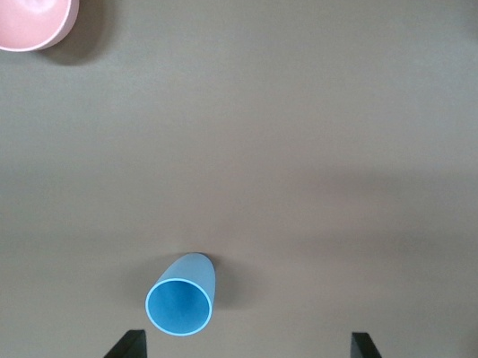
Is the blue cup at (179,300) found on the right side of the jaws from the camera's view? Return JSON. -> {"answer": false}
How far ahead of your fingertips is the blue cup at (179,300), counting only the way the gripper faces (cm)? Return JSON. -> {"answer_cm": 30.7}
